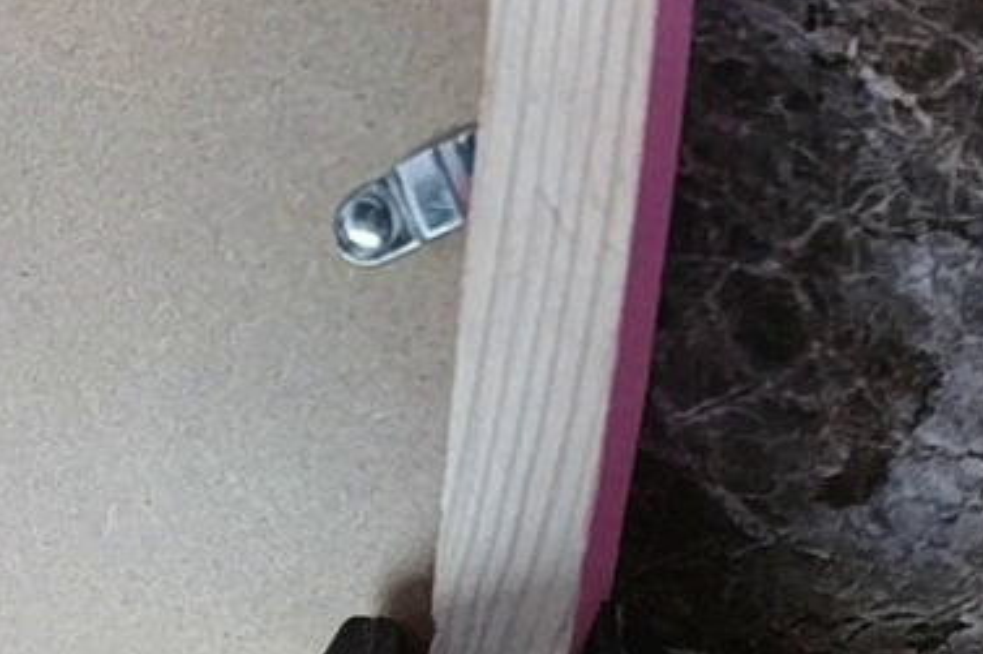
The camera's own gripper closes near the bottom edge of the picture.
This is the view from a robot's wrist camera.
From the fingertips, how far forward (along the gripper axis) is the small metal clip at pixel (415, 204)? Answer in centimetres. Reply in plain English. Projected onto the approach axis, the distance from the fingertips to the small metal clip at pixel (415, 204) comes to 1.9 centimetres.
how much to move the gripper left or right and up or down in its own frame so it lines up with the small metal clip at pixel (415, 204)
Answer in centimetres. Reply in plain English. To center the small metal clip at pixel (415, 204) on the tool axis, the gripper moves 0.8 centimetres left and 4.8 centimetres up.
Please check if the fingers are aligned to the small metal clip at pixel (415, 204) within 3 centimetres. no
